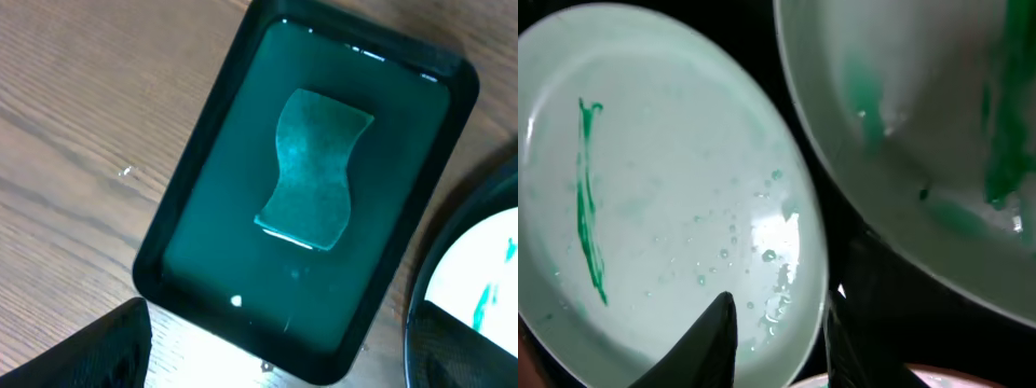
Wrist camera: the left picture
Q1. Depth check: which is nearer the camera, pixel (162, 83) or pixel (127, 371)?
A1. pixel (127, 371)

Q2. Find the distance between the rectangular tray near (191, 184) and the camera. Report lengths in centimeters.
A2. 30.9

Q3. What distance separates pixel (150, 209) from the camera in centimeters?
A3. 32.3

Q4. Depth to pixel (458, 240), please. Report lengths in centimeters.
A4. 26.6

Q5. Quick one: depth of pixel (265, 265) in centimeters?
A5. 30.4

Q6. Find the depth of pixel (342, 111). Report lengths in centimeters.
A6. 26.7

